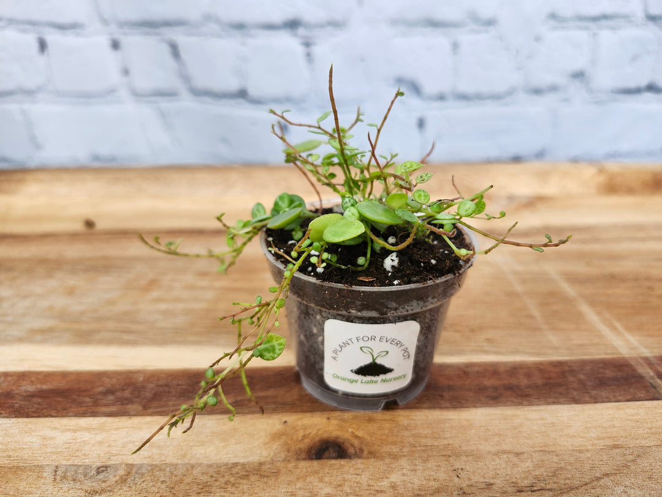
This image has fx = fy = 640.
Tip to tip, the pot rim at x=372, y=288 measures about 6 cm.
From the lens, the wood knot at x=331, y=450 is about 20 cm away.
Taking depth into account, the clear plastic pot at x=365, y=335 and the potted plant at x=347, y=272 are 2 cm apart.
